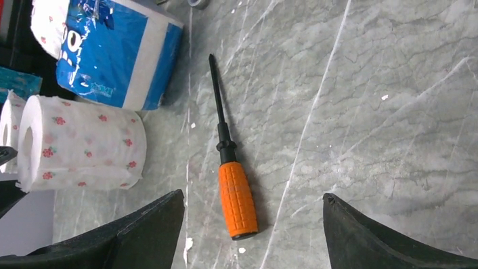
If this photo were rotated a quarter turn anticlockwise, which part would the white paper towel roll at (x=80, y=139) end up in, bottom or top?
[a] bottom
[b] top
a
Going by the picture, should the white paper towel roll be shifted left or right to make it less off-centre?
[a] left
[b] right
b
